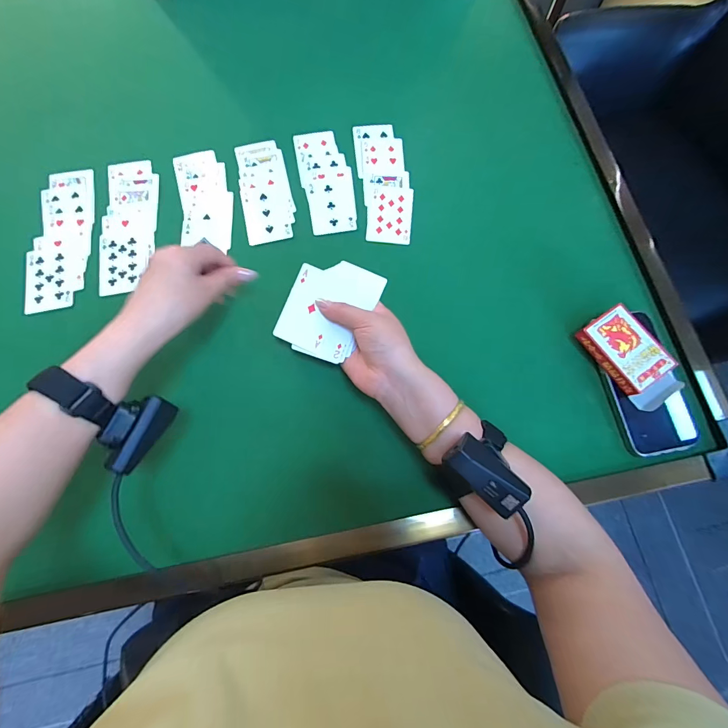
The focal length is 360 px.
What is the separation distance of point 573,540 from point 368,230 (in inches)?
15.89

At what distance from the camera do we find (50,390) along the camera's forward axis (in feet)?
0.934

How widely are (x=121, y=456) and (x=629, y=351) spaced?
518 mm

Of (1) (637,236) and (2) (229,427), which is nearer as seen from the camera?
(2) (229,427)

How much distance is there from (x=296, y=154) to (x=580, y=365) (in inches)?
18.23

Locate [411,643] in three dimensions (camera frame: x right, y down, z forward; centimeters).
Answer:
(2.8, 16.6, 21.7)

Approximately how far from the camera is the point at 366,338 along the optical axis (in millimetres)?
359

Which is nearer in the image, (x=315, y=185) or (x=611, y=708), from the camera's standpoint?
(x=611, y=708)

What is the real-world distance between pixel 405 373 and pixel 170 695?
0.265 m

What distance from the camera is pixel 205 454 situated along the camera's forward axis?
40.3cm

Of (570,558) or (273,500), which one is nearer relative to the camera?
(570,558)

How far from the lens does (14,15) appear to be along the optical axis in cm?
55.7

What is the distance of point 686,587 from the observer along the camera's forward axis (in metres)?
1.085

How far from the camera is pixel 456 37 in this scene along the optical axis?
1.841ft

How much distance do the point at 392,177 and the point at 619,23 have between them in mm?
655

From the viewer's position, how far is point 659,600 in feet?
3.592

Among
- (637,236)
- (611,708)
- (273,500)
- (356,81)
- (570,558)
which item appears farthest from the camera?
(356,81)

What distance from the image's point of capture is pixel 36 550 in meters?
0.360

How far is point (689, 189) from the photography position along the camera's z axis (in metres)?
1.000

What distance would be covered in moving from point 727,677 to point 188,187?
5.908 ft

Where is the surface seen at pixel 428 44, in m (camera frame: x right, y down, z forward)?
(0.099, -0.494, 0.563)

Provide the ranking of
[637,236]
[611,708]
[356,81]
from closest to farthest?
[611,708]
[637,236]
[356,81]

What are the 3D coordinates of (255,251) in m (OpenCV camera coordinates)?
(-0.140, -0.144, 0.468)
